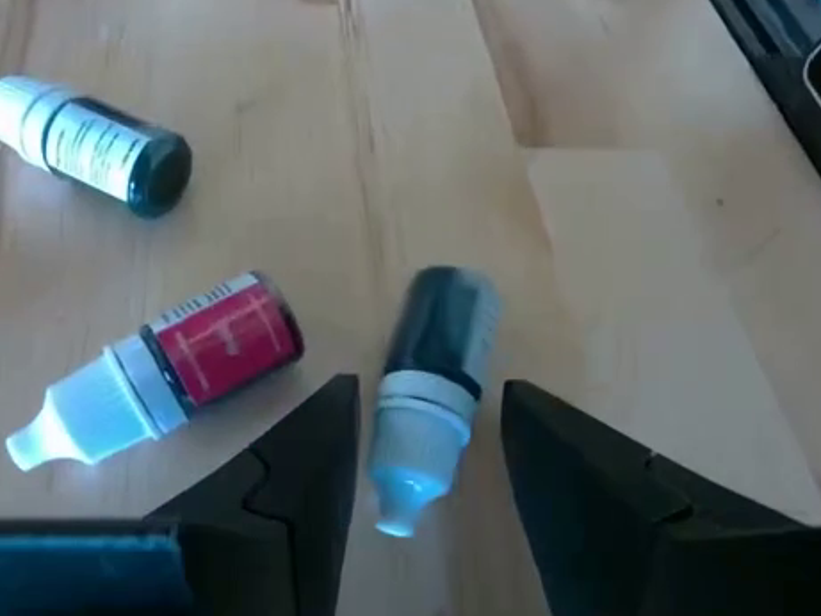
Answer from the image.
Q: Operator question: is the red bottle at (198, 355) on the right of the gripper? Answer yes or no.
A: No
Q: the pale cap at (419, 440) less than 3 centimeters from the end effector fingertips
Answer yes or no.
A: Yes
